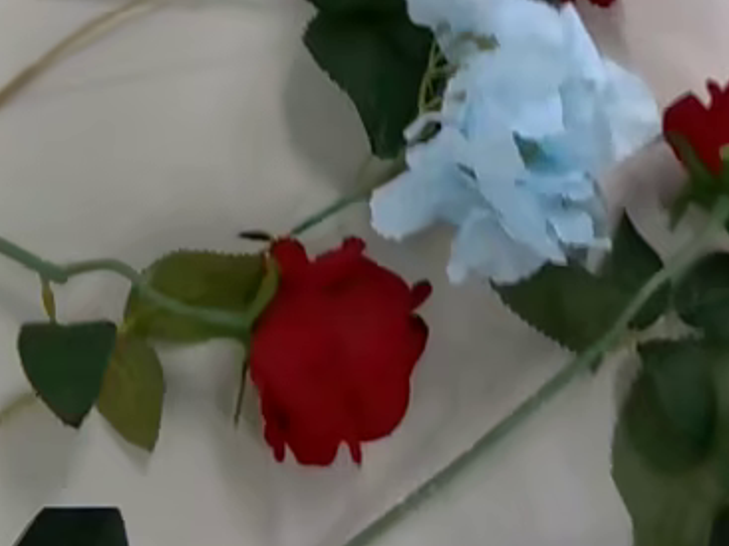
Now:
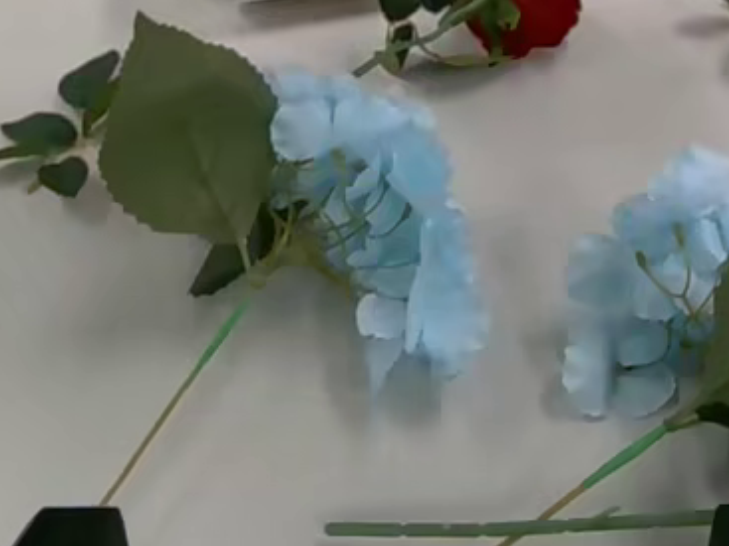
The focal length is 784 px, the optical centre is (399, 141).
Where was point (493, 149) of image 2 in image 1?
out of view
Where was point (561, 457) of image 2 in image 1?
out of view
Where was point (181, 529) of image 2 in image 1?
out of view
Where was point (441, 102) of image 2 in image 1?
out of view
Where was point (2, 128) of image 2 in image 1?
out of view
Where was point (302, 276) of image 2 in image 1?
out of view
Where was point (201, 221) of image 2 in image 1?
out of view
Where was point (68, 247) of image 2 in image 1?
out of view
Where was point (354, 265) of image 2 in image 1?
out of view
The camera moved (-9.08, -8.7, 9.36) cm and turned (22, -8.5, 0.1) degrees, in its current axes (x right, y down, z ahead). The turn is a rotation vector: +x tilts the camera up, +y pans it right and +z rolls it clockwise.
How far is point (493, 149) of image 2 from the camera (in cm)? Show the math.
Match in image 1: out of view, so can't triangulate
Depth ≈ 48.5 cm
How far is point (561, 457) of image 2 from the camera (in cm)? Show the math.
Match in image 1: out of view, so can't triangulate
Depth ≈ 34.3 cm
